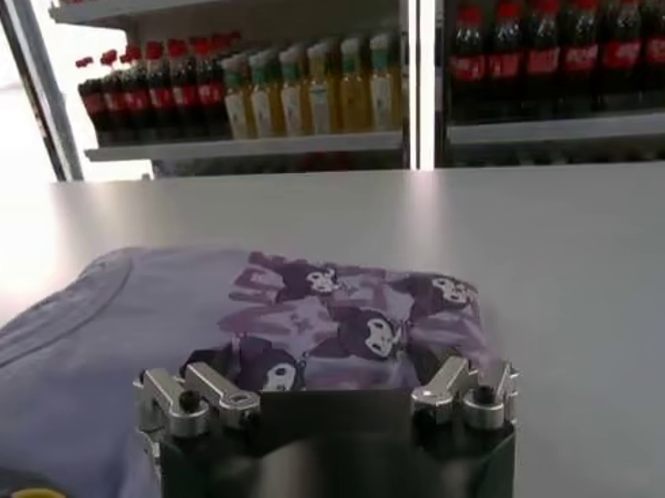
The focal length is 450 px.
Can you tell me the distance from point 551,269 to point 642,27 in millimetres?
846

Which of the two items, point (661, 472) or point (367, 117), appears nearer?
point (661, 472)

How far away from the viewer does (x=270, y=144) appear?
1.112 metres

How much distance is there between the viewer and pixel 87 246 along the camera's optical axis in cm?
43.9

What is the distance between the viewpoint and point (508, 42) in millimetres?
942

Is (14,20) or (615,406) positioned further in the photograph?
(14,20)

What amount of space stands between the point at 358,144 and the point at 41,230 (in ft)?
2.383

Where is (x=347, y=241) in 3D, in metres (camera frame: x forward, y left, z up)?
(0.393, -0.012, 0.006)

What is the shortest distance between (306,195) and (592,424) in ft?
1.184

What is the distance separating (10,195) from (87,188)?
0.420 feet

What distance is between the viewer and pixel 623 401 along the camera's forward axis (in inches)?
8.50

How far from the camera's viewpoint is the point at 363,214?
442 millimetres

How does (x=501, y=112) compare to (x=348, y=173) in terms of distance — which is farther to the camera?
(x=501, y=112)

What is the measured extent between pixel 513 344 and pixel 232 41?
1218 millimetres

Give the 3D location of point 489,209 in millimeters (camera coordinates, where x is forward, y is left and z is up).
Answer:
(423, -145, 37)

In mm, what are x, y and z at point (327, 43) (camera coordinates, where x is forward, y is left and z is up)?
(1087, 15, 494)

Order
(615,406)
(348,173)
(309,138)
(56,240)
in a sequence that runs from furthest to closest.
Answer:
(309,138), (348,173), (56,240), (615,406)

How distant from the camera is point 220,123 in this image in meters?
1.153

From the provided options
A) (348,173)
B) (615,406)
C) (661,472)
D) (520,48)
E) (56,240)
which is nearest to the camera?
(661,472)

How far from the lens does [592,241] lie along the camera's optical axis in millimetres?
353

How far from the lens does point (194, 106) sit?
114.0 cm

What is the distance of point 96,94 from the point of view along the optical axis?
3.875 ft

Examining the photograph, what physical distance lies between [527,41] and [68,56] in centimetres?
179.9
